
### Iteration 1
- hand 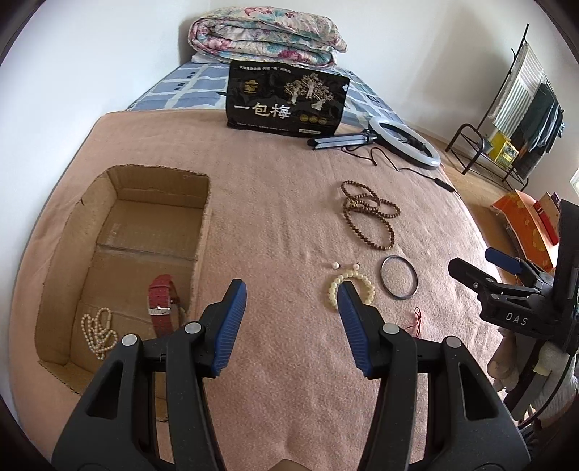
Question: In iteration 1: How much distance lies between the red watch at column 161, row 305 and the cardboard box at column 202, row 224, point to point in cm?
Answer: 8.7cm.


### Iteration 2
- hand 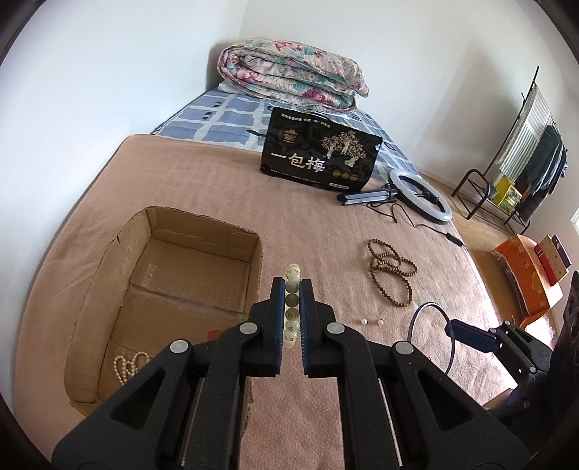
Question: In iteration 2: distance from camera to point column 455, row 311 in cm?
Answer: 34.3cm.

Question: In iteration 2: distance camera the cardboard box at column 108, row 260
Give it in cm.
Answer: 18.8cm.


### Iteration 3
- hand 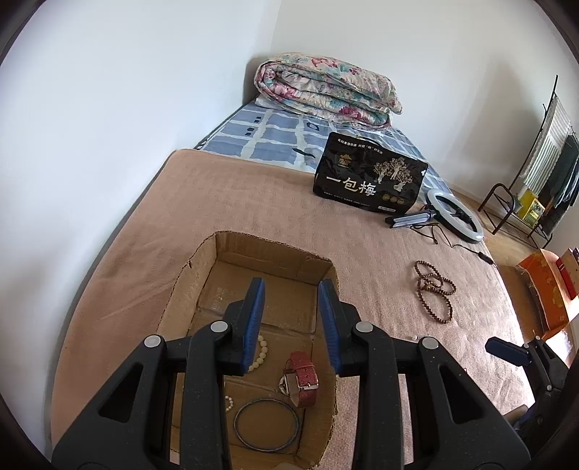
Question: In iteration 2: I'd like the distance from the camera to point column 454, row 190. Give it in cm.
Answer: 169.1cm.

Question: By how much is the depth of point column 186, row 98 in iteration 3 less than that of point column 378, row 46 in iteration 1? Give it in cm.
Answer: 65.4cm.

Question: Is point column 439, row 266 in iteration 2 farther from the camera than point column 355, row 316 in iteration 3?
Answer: Yes.

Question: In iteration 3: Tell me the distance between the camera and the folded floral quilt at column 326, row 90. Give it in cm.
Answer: 91.9cm.

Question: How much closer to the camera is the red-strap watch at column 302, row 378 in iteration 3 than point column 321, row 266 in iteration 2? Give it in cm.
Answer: 16.6cm.

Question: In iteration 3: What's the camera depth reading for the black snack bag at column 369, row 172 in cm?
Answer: 44.4cm.

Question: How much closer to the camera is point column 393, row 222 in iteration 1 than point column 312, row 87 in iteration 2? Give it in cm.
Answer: 57.9cm.

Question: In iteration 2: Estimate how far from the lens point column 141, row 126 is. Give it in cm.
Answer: 46.7cm.

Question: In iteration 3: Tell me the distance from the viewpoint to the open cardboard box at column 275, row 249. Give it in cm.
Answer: 28.9cm.

